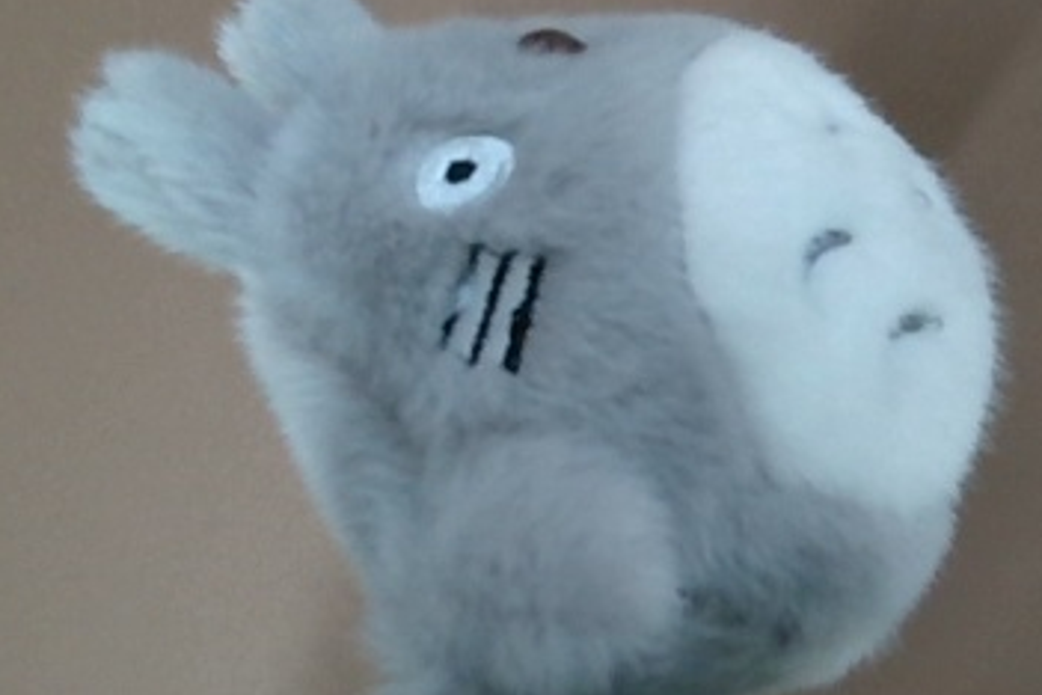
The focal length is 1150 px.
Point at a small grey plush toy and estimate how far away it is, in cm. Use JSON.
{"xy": [618, 322], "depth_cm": 11.9}
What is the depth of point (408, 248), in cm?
12.4
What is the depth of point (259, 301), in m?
0.129
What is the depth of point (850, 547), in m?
0.122
